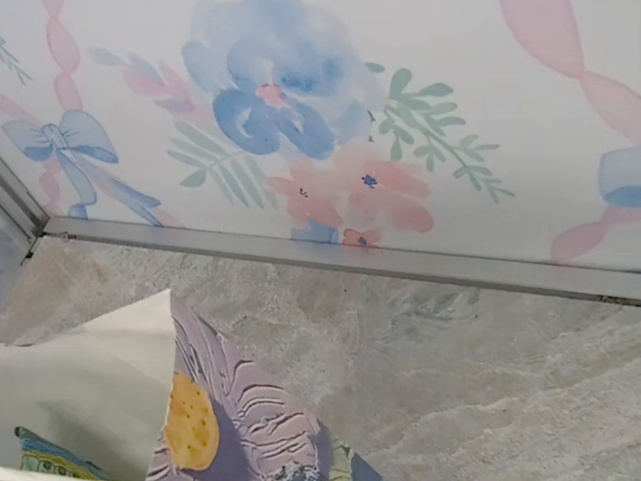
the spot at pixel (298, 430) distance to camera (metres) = 0.255
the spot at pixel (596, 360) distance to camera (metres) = 0.460
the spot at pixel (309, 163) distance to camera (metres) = 0.566
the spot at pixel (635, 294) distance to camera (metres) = 0.491
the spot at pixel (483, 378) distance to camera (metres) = 0.476
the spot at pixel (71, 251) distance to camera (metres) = 0.714
